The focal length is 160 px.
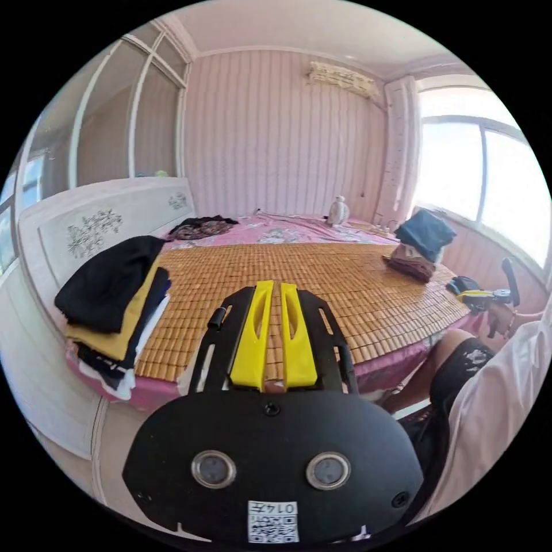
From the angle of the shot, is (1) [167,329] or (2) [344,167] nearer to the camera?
(1) [167,329]

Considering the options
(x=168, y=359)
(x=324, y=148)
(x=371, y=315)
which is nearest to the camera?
(x=168, y=359)

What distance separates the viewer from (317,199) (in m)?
1.961

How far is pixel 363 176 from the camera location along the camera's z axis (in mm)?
1791

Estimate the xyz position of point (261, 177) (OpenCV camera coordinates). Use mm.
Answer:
(-215, -1253, 1739)

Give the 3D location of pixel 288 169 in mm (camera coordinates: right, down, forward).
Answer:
(115, -1362, 1720)

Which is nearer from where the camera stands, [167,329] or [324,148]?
[167,329]

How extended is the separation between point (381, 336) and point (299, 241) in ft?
2.698

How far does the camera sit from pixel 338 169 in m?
1.747

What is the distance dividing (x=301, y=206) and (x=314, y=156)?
68.9 centimetres

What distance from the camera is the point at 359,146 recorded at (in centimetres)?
155.8

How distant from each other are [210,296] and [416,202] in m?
2.274

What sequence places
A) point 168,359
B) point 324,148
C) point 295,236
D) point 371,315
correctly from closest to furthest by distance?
point 168,359, point 371,315, point 295,236, point 324,148

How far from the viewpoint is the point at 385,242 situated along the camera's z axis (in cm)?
117.9

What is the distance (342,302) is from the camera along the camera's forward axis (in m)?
0.557

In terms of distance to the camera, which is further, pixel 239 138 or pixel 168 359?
pixel 239 138

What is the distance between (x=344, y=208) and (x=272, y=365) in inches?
58.51

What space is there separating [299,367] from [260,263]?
0.759 metres

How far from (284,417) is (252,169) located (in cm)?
215.3

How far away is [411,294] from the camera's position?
59.6cm

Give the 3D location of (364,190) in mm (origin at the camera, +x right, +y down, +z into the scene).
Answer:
(1195, -1256, 1887)

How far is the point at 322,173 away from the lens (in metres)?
1.777

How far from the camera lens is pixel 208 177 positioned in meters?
1.621
